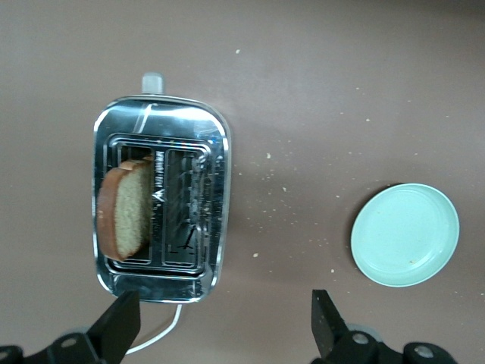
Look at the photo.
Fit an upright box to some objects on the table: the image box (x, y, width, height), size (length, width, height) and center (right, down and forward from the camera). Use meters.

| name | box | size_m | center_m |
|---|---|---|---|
| mint green plate | [351, 184, 108, 103] | [0.193, 0.191, 0.019] | [0.297, 0.100, 0.537] |

